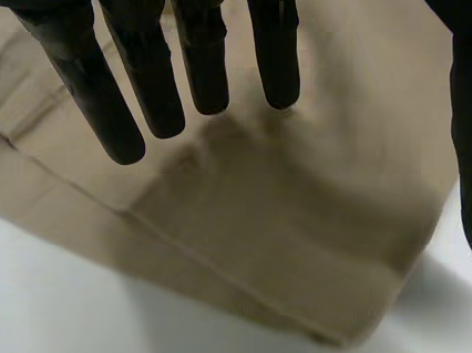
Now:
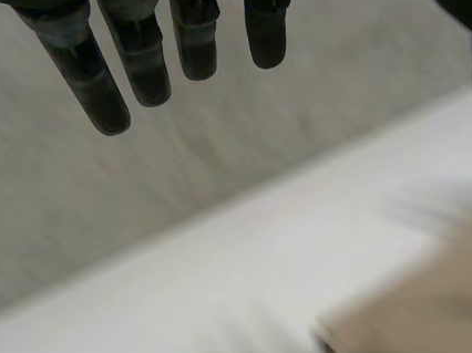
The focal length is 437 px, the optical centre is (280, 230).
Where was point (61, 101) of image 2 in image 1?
out of view
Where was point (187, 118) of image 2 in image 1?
out of view
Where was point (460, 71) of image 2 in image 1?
out of view
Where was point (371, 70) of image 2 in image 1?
out of view
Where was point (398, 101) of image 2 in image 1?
out of view
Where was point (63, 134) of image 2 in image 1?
out of view
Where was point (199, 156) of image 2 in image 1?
out of view
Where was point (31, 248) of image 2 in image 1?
out of view
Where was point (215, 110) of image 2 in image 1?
out of view
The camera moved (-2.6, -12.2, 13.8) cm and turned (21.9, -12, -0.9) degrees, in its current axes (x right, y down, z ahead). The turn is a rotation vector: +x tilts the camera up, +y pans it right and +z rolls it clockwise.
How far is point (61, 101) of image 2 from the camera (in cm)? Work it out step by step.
Match in image 1: out of view, so can't triangulate
Depth by eye ~ 59.3 cm
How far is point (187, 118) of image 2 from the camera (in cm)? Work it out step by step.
Match in image 1: out of view, so can't triangulate
Depth by eye ~ 67.0 cm
